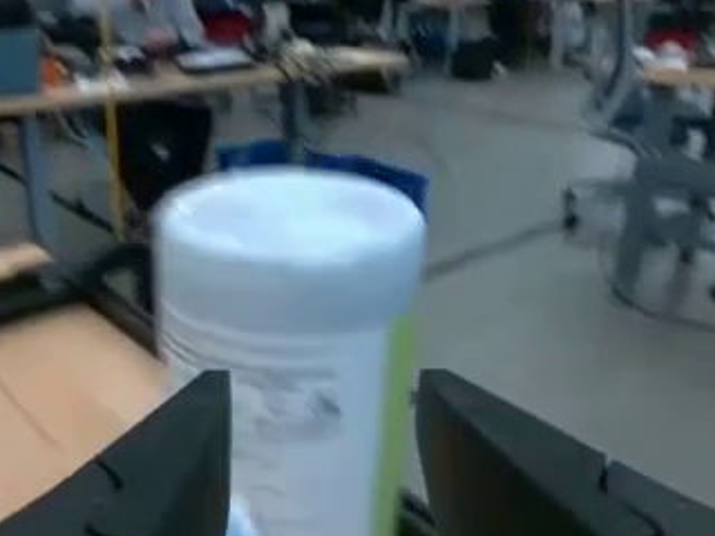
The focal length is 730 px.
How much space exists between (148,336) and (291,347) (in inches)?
14.70

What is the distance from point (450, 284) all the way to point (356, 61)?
98.2cm

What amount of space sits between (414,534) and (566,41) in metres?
5.669

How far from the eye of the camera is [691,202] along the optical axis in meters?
2.713

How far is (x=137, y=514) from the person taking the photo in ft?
0.198

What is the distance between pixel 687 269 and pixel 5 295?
282.4cm

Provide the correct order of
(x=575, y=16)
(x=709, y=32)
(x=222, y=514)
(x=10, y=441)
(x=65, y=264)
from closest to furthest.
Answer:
1. (x=222, y=514)
2. (x=10, y=441)
3. (x=65, y=264)
4. (x=709, y=32)
5. (x=575, y=16)

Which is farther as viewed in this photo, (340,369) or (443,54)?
(443,54)

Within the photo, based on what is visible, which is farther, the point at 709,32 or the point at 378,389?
the point at 709,32

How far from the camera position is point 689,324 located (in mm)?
2547

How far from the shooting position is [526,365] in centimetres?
224.2

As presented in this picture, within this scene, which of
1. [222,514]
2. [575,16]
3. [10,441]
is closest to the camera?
[222,514]

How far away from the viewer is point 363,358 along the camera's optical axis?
265mm

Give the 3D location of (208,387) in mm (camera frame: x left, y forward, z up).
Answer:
(20, 95, -16)

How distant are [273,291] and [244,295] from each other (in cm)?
1.1

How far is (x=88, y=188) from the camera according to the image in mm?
3341

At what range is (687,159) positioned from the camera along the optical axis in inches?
98.46

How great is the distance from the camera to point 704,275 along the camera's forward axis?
9.565ft

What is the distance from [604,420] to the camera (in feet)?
6.564

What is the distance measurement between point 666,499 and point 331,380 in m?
0.196

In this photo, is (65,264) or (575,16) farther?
(575,16)

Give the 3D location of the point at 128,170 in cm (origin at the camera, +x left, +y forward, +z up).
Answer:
(94.0, 285.3, 39.7)

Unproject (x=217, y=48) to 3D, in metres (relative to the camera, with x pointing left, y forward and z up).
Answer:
(0.560, 2.813, 0.871)
